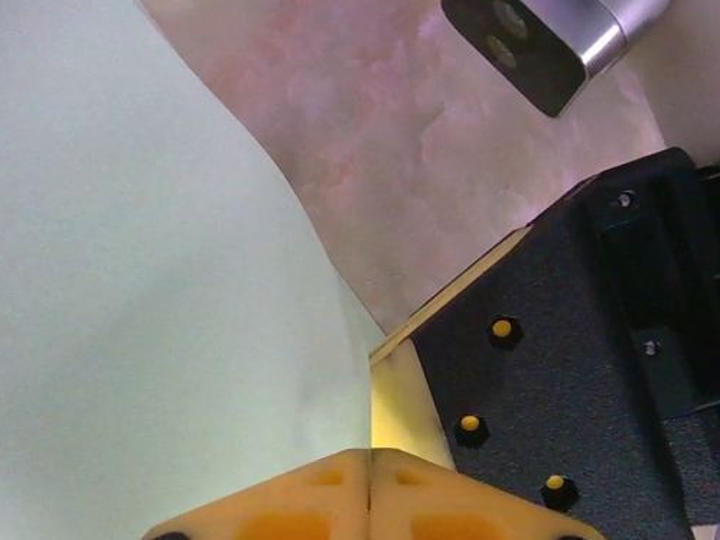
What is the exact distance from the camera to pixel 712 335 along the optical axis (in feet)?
0.311

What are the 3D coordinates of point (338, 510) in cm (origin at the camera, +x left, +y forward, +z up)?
(0.3, 7.0, -3.0)

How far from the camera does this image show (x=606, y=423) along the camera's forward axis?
9.1 centimetres

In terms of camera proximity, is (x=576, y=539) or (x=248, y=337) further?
(x=248, y=337)

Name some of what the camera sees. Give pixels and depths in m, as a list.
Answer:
- paper [91,282]: 0.127 m

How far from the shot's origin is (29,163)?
12.5cm

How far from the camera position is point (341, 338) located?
0.526 feet

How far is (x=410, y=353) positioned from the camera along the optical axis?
0.100 meters

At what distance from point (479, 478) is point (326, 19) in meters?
0.148

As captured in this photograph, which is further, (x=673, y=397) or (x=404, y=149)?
(x=404, y=149)

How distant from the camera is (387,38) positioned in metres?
0.196

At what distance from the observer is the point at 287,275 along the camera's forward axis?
0.155 metres

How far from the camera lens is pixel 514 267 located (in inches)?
3.71

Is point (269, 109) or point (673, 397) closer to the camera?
point (673, 397)

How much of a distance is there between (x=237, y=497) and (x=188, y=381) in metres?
0.066

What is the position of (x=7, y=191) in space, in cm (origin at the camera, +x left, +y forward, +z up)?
(7.6, 12.1, 1.7)

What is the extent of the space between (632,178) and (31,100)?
127 mm
